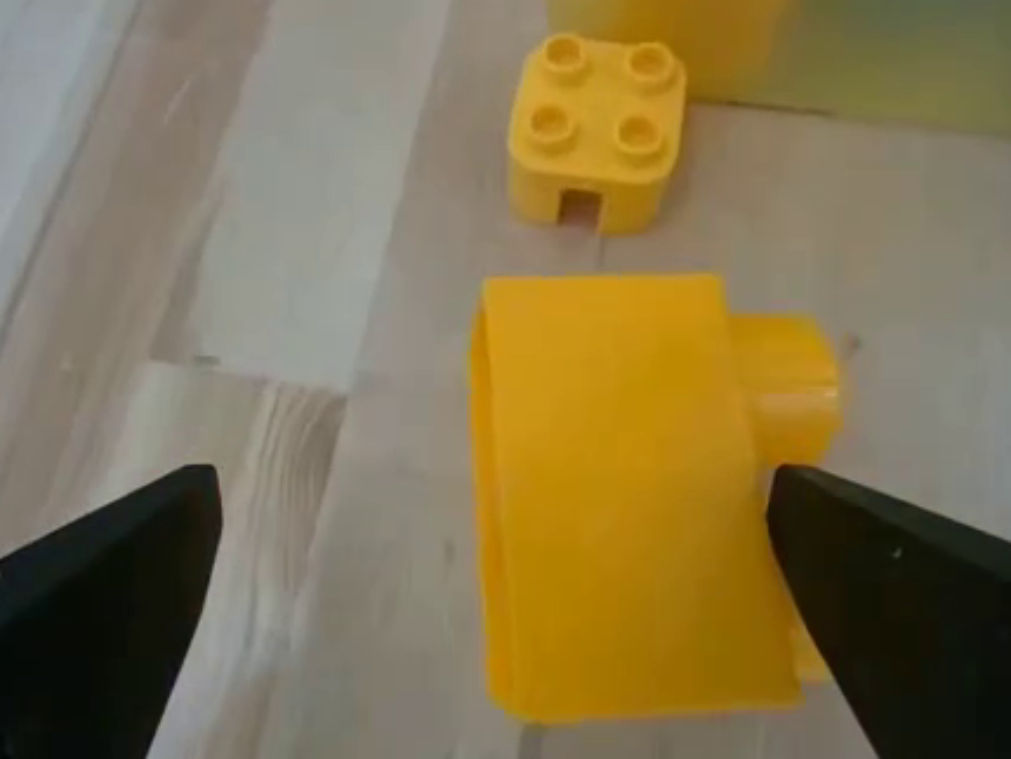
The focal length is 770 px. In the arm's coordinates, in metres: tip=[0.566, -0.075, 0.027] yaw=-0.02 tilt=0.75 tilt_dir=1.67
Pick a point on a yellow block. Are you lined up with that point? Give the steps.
Yellow block: pixel (630, 496)
Spot straight below the gripper: (504, 508)
Offset right in the image ≈ 0.018 m
Offset up in the image ≈ 0.001 m
Image right, in the arm's axes = (cos(yaw), sin(yaw)) = (cos(-0.02), sin(-0.02)) = (1.000, -0.020)
Image up, in the arm's axes = (-sin(yaw), cos(yaw)) = (0.020, 1.000)
Move = offset right × image right + offset up × image up = 0.018 × (1.000, -0.020) + 0.001 × (0.020, 1.000) = (0.018, 0.001) m
Target = tip + move = (0.566, -0.075) + (0.018, 0.001) = (0.584, -0.074) m
Distance to move = √(0.018² + 0.001²) = 0.018 m
Lined up (within 0.02 m)? 0.018 < 0.02, so yes
